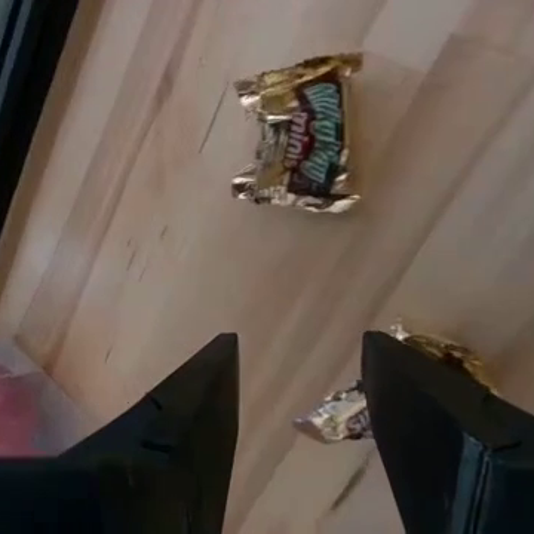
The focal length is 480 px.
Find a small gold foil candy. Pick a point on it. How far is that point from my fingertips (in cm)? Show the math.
Where the fingertips would meet: pixel (295, 355), depth: about 11.0 cm
Small gold foil candy: pixel (295, 97), depth: about 13.6 cm
Ahead = object depth - fingertip depth = 13.6 - 11.0 = 2.6 cm
Right of the fingertips: about 0.3 cm
Down from the fingertips: about -6.8 cm
Total distance = sqrt(ahead^2 + right^2 + down^2) = sqrt(2.6^2 + 0.3^2 + (-6.8)^2) = 7.3 cm
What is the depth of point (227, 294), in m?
0.173
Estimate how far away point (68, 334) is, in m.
0.219
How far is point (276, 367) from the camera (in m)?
0.164
